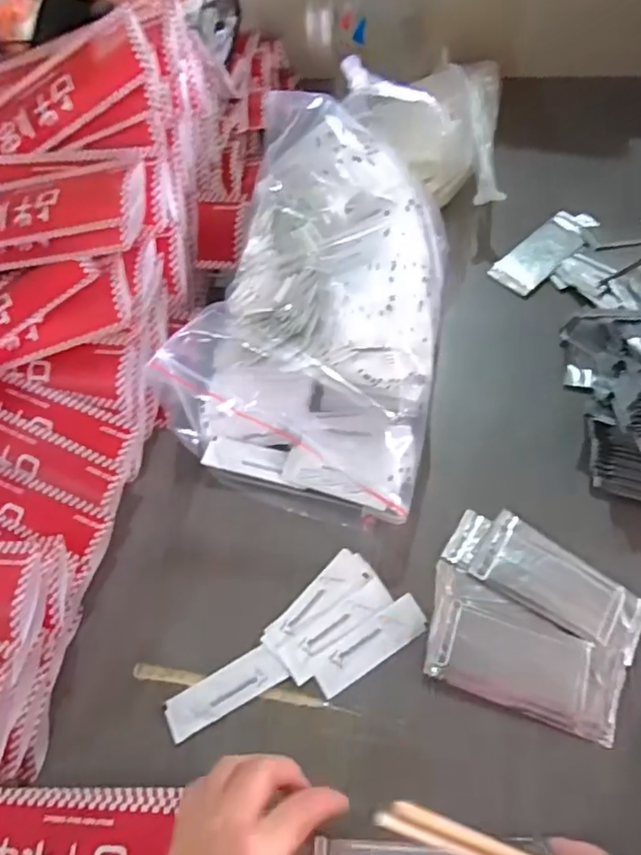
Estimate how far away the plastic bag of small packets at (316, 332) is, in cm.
50.9
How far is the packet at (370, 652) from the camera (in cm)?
43.7
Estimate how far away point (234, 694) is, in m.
0.429
